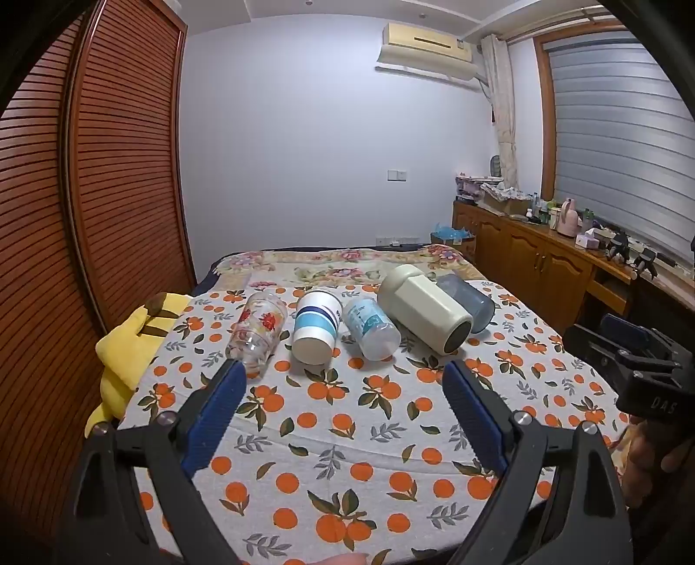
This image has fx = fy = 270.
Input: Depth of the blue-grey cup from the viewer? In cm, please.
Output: 38.3
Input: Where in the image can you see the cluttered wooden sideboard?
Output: 543,243
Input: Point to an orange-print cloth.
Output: 347,434
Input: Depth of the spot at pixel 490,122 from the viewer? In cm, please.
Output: 196.9
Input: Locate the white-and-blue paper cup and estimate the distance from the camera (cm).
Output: 315,332, 31.5 cm
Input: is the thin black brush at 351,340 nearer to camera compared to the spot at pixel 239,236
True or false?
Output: thin black brush not visible
